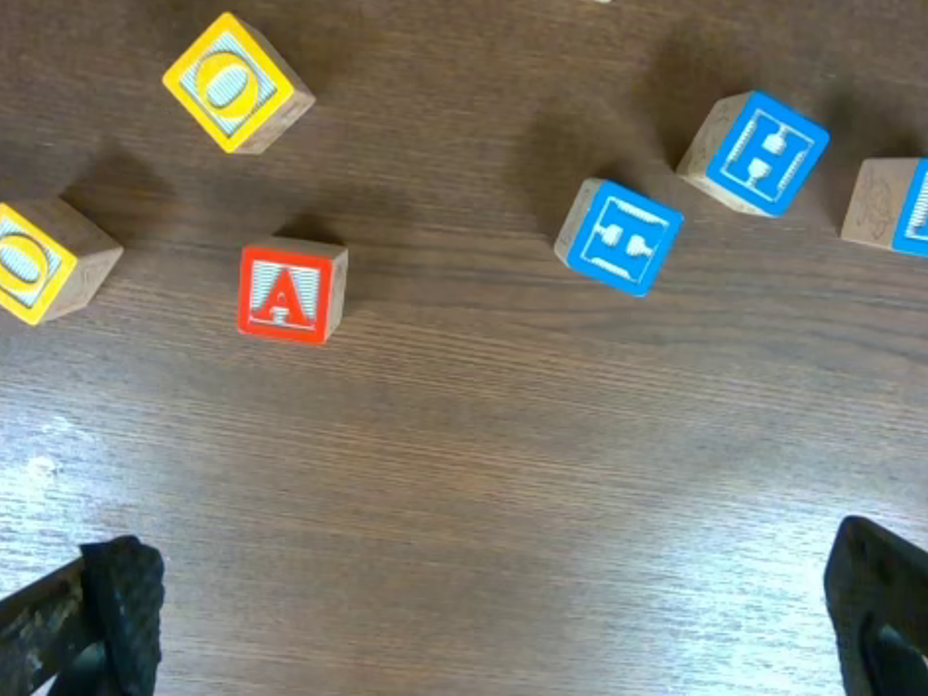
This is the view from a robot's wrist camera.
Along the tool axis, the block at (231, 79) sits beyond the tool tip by 5.5 inches.
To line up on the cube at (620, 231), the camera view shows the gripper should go up.
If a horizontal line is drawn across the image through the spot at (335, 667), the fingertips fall above it.
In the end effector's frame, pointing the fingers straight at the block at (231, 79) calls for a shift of 2.9 inches to the left and 2.3 inches up.
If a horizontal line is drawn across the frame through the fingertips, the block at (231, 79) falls above it.
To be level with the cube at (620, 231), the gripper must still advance 5.2 inches.
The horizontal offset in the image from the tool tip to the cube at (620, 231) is 1.9 inches to the right.
